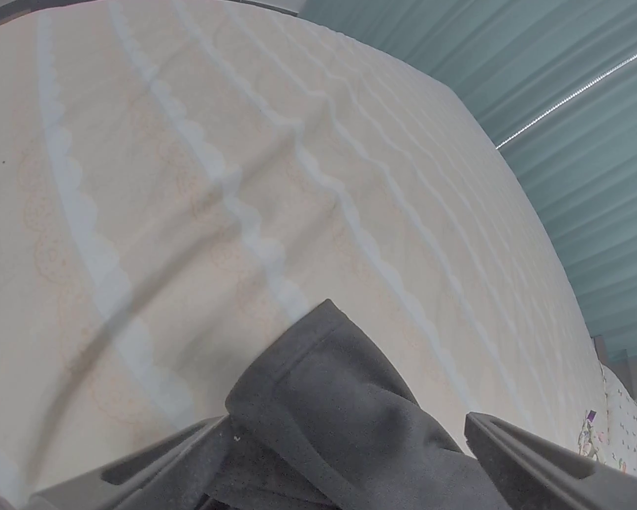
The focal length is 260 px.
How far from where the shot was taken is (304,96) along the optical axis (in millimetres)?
251

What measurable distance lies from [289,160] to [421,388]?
0.194 metres

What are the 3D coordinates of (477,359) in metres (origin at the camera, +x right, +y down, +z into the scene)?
(0.154, 0.098, 0.205)

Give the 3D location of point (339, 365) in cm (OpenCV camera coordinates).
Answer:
(1.1, 6.0, 13.0)

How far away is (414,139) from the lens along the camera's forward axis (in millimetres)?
354

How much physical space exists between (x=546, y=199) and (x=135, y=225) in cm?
166.3

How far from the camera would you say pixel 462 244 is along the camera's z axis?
28.3cm

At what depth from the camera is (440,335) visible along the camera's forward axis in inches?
7.58

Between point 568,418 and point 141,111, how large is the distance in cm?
74.5

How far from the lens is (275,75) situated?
0.248 metres

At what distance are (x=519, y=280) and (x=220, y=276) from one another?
0.454 meters

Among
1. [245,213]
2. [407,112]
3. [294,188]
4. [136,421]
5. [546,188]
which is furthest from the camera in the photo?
[546,188]

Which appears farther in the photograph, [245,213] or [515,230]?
[515,230]

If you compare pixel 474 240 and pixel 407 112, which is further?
pixel 407 112

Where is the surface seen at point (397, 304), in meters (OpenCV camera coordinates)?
(0.058, 0.036, 0.181)

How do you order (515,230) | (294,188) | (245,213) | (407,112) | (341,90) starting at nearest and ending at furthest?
(245,213), (294,188), (341,90), (407,112), (515,230)

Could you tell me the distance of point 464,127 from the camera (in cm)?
66.8

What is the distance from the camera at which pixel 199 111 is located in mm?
171

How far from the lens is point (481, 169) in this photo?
20.68 inches

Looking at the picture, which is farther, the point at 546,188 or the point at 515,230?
the point at 546,188

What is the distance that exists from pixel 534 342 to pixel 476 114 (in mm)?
1413

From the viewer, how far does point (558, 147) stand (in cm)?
94.5

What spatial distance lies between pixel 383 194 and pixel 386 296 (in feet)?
0.340
